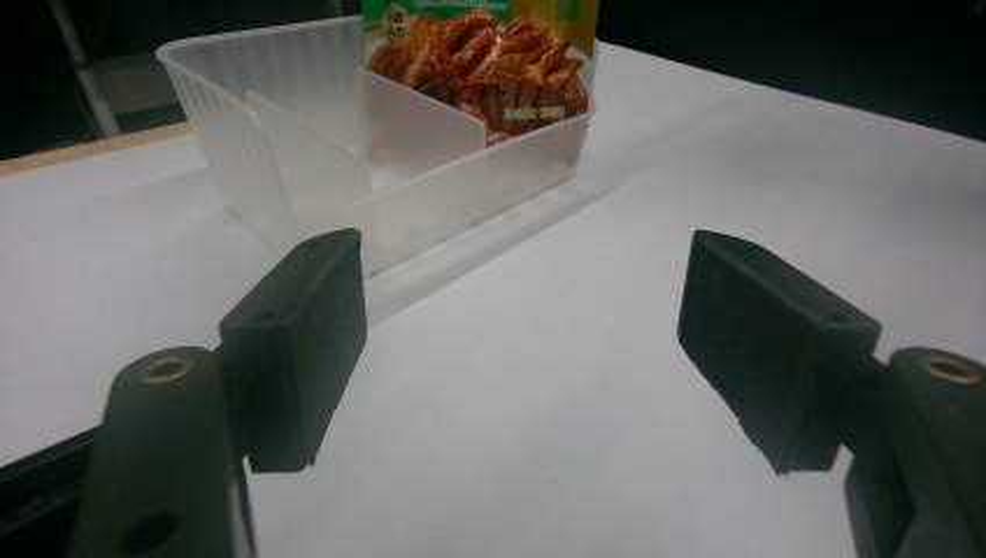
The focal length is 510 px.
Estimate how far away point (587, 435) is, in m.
0.198
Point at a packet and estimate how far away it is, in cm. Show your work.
Position in the image: (494, 54)
Edge pixels: (377, 73), (591, 73)
Size in pixels = 591 - 377 = 214 px
Physical size ≈ 14.5 cm
Distance = focal length * physical size / size in pixels = 510 * 14.5 / 214 = 34.6 cm
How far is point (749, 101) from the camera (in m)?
0.541
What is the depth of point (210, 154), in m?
0.271
